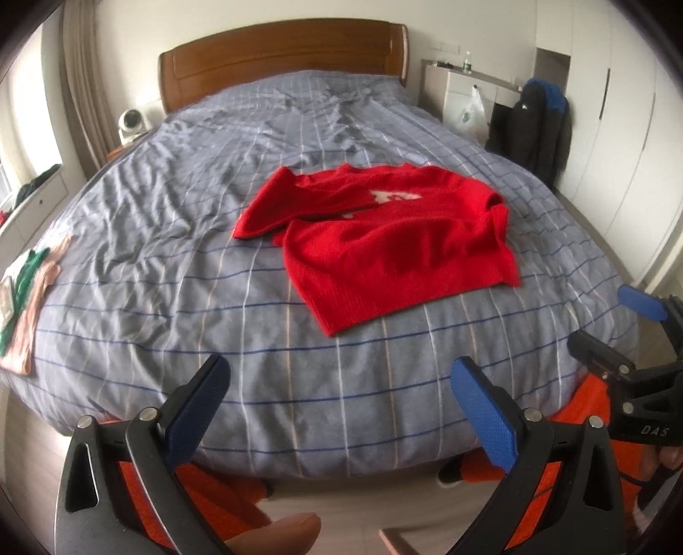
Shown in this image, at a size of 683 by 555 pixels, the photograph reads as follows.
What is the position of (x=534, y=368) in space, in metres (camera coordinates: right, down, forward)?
(0.230, 0.100, 0.236)

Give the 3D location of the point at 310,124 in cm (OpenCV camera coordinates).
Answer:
(-9.6, -52.8, 75.8)

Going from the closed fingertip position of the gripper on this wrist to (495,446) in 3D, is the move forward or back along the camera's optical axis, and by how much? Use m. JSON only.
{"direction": "back", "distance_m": 0.069}

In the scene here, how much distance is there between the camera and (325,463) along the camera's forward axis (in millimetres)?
205

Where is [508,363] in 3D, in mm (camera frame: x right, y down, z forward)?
(185, 88, 235)

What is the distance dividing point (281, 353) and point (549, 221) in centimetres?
53.3

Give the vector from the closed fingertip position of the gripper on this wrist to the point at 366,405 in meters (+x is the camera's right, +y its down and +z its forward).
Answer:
(0.025, 0.077, 0.091)

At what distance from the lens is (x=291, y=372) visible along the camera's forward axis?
23.2cm

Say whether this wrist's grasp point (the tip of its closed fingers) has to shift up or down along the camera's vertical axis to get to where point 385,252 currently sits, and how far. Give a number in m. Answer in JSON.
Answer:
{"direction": "up", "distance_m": 0.068}

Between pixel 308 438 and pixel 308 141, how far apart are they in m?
0.660

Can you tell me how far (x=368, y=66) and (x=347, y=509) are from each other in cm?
217.8

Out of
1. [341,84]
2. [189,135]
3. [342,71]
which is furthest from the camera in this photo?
[342,71]

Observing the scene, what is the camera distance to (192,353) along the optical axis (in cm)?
23.3

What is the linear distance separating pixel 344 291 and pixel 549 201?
0.522m

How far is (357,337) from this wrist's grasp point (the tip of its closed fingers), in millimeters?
121

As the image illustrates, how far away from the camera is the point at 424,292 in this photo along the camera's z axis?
27.4 centimetres

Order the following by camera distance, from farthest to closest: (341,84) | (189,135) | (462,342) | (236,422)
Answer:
(341,84), (189,135), (462,342), (236,422)

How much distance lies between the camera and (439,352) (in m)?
0.240

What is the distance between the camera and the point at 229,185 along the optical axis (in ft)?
1.454

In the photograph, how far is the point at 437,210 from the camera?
0.384 m

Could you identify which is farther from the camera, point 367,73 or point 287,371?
point 367,73

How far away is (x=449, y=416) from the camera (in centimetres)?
21.8

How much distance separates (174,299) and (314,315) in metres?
0.175

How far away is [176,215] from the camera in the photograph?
39.0 centimetres

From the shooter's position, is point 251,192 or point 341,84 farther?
point 341,84

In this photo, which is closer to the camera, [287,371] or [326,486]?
[287,371]

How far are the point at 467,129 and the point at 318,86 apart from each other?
0.971 m
